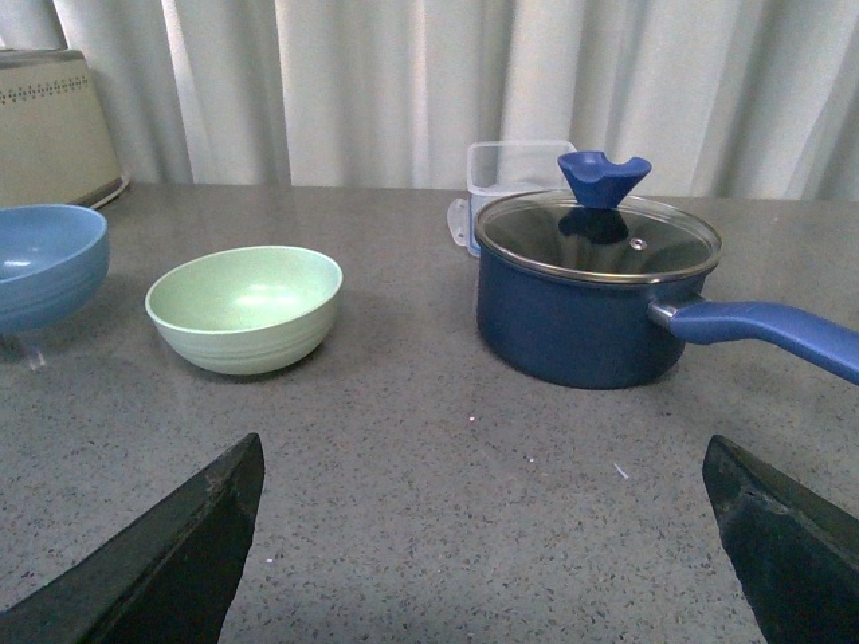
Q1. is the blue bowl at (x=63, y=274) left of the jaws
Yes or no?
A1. yes

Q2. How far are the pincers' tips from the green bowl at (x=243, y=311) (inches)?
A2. 14.9 inches in a straight line.

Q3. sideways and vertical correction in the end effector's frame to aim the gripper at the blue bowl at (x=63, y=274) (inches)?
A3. The in-plane displacement from the gripper axis to the blue bowl at (x=63, y=274) amounts to 9.9 inches left and 2.9 inches down.

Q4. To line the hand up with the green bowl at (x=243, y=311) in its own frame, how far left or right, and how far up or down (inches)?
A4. The gripper should go 6.4 inches left and 5.5 inches down.

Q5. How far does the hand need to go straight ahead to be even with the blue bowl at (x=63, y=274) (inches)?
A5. 9.6 inches forward.

